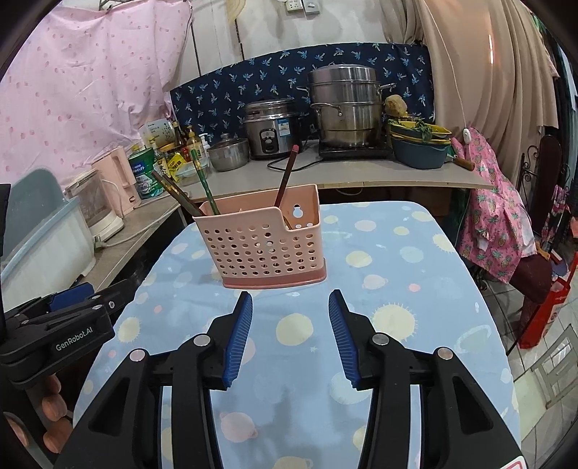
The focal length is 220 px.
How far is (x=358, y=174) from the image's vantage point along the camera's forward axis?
0.650 metres

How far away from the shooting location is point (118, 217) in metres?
0.576

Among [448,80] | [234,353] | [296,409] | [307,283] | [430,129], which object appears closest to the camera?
[234,353]

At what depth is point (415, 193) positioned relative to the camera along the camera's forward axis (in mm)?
676

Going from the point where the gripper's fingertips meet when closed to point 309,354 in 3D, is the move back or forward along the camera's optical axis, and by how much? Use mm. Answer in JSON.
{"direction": "forward", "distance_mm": 133}

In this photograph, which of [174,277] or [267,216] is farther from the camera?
[174,277]

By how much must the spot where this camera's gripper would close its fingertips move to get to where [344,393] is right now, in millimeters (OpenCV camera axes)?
(61, 137, 81)

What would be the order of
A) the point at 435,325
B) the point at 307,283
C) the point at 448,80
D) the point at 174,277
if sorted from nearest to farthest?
the point at 435,325
the point at 307,283
the point at 174,277
the point at 448,80

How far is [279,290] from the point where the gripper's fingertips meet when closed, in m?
0.236

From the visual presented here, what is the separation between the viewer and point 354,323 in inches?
3.46

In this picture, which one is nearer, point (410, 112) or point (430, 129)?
point (430, 129)

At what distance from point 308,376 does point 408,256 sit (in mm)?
272

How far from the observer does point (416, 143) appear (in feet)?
1.921

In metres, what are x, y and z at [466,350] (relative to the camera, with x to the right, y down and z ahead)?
(0.233, 0.143, 0.201)

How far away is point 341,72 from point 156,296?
33.14 inches

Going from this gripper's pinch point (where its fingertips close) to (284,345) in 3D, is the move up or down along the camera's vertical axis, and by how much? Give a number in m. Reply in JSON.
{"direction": "down", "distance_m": 0.102}

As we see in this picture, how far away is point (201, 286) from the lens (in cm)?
40.0

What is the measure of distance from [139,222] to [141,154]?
1.158ft

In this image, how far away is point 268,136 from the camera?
0.840 metres

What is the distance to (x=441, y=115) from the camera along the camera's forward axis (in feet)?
2.492

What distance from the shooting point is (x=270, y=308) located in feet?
1.099

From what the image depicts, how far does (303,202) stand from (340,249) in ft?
0.429

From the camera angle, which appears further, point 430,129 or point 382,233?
point 430,129

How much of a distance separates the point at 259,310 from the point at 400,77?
117.2cm

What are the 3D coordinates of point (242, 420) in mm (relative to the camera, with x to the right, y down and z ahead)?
(-56, 208, 196)

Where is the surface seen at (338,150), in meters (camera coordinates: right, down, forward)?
(0.176, -0.335, 0.761)

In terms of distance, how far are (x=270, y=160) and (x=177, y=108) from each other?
749 mm
